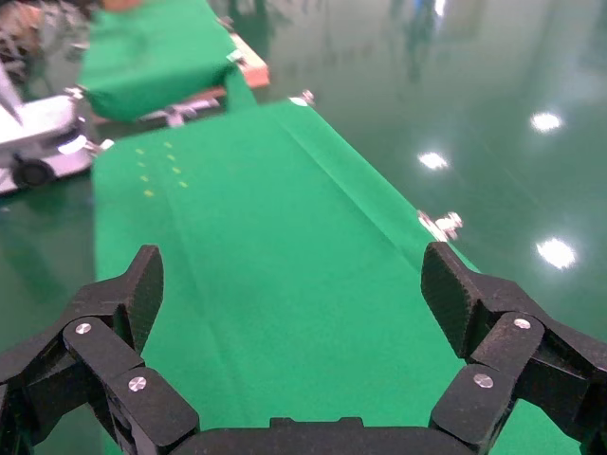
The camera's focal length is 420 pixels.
Prompt: Who is nearer to the camera, the spot at 401,361 or the spot at 314,291?
(1) the spot at 314,291 (2) the spot at 401,361
Response: 2

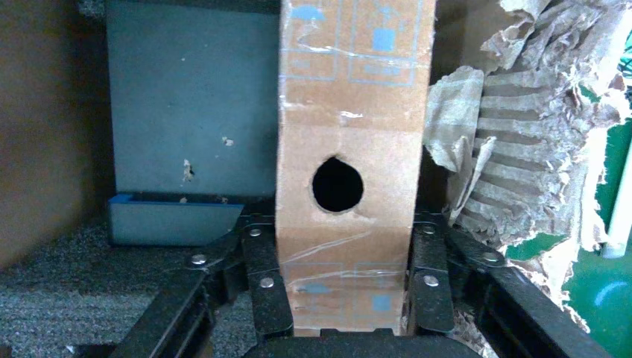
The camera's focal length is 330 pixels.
Prompt: Who is nearer to the camera, the spot at 211,56 or the spot at 321,309?
(1) the spot at 321,309 (2) the spot at 211,56
Response: 1

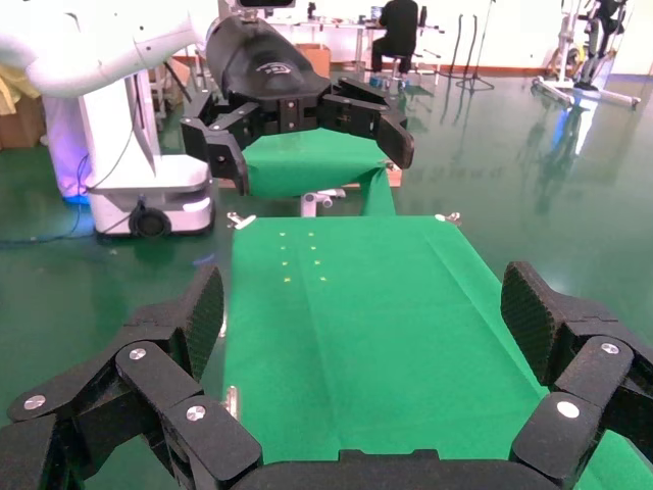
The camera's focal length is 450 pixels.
Prompt: Who is nearer to the camera, the spot at 142,168 or the spot at 254,173?
(1) the spot at 142,168 (2) the spot at 254,173
Response: 2

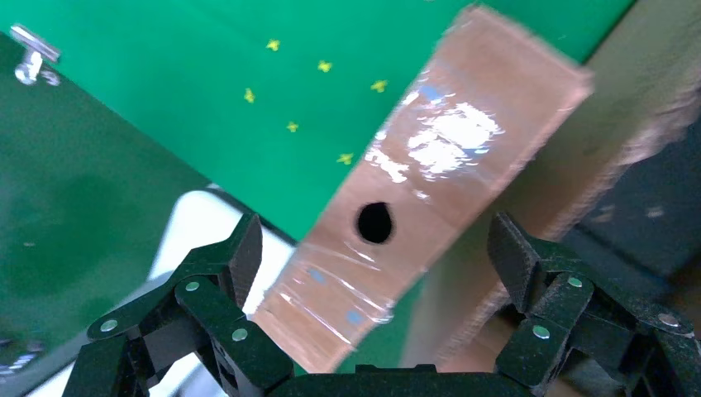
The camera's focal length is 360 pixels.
Prompt: Who is nearer to the camera, the spot at 348,380 or the spot at 217,182?
(1) the spot at 217,182 (2) the spot at 348,380
Response: 2

